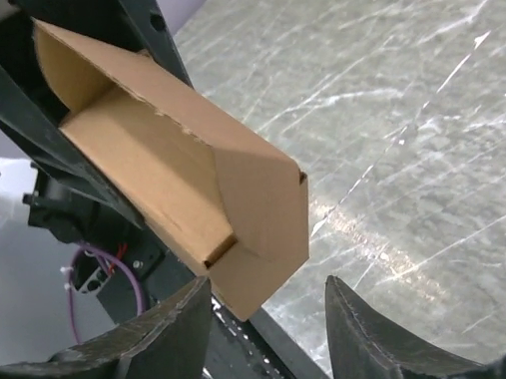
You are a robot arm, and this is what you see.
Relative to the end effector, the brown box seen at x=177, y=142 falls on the left.
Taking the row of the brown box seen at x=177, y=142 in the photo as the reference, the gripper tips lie below it.
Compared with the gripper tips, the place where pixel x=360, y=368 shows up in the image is lower.
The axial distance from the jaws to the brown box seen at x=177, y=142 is 6.4 cm.
